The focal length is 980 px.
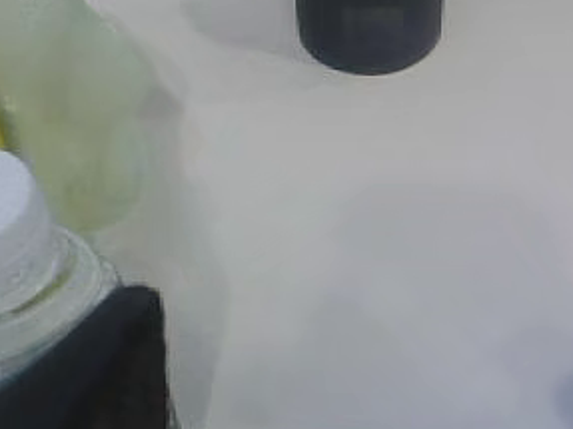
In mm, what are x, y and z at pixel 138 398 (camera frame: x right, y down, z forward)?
(-16, 20, 112)

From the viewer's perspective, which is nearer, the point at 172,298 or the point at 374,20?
the point at 172,298

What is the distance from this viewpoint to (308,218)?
45.6 centimetres

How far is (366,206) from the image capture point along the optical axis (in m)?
0.458

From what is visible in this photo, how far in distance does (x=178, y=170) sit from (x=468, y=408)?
17.9 cm

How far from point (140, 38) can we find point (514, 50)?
0.204 metres

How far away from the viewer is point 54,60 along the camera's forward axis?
0.481 metres

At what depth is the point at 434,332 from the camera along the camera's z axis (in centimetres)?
41.5

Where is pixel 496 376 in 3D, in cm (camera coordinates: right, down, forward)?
(8.5, 6.5, 40.1)

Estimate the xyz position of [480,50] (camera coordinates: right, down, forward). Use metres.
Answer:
(0.105, -0.088, 0.518)

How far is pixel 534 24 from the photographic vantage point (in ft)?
1.730

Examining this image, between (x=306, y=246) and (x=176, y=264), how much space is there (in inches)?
2.27

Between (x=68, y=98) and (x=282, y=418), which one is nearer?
(x=282, y=418)

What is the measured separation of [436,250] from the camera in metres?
0.440

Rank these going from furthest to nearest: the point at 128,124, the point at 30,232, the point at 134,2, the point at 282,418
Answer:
the point at 134,2
the point at 128,124
the point at 282,418
the point at 30,232

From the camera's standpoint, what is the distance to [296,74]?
515 mm

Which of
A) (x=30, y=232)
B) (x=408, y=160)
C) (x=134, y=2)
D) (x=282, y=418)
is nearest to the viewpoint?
(x=30, y=232)

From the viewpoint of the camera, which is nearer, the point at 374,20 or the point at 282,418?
the point at 282,418

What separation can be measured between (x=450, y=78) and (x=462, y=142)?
0.045 meters

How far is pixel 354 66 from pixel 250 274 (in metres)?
0.134

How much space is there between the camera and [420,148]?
0.477 metres

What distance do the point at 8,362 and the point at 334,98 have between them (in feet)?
0.879

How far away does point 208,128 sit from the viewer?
0.495 meters
